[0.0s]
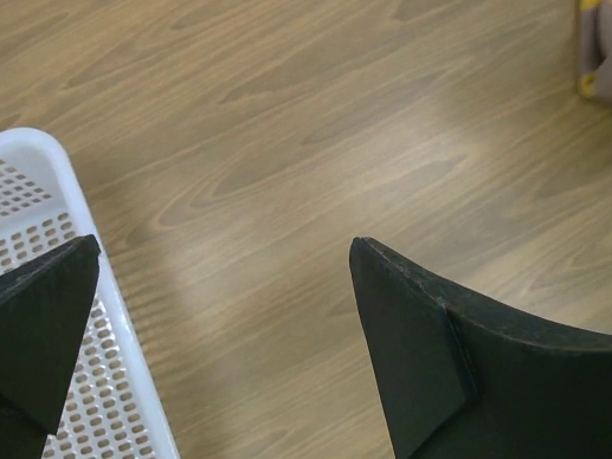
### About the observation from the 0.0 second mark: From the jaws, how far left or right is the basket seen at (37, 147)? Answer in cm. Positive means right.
-14.3

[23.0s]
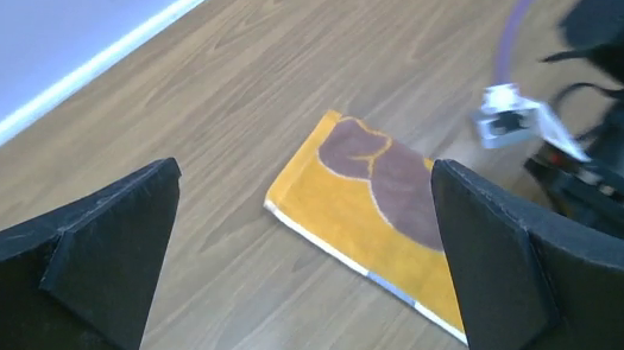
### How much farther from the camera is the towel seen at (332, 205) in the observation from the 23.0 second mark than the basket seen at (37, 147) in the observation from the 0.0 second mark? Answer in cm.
10.1

